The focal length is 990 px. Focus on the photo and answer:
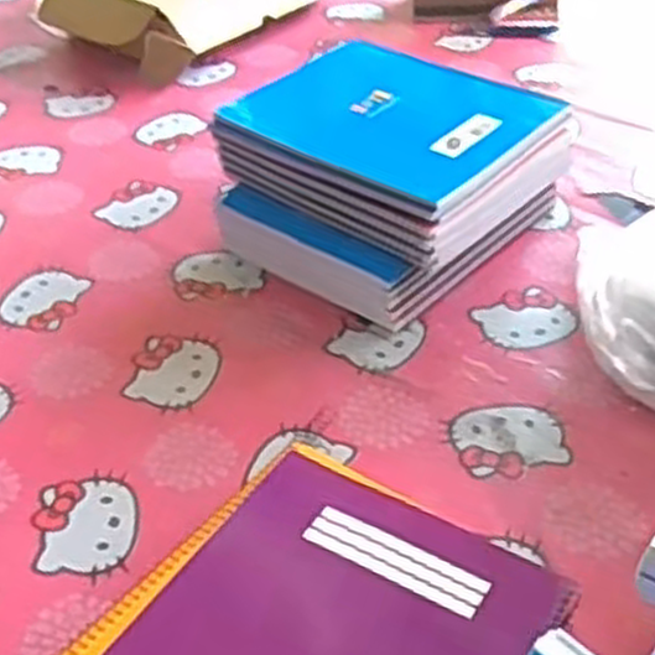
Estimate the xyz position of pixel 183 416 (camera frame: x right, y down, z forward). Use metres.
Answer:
(-0.109, 0.068, 0.767)

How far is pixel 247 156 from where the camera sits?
882 millimetres

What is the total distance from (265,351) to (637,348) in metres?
0.29

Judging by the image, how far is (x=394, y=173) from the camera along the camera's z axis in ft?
2.66

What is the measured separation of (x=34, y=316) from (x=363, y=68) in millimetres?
382

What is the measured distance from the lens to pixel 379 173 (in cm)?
81.1

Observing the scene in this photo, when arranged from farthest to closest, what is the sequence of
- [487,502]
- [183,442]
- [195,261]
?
[195,261] > [183,442] > [487,502]

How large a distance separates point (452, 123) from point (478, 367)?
226mm

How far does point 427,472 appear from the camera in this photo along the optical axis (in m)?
0.70

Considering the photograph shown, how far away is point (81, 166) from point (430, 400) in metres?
0.53

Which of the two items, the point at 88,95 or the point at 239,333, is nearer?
the point at 239,333

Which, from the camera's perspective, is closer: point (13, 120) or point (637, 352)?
point (637, 352)

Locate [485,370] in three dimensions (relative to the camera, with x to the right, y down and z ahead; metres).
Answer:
(0.126, 0.034, 0.779)

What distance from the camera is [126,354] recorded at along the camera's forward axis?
2.707 ft

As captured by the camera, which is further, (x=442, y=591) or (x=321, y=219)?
(x=321, y=219)

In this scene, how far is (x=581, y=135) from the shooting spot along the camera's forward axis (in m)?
1.07

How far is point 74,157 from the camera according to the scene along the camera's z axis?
110.0 cm

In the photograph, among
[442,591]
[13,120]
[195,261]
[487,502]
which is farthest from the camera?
[13,120]

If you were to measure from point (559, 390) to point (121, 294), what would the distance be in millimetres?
397

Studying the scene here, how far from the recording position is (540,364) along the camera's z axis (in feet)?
2.56

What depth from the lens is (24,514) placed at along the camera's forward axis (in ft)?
2.31

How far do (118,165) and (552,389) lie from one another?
1.822 ft

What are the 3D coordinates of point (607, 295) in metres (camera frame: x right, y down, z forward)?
(0.211, -0.024, 0.736)
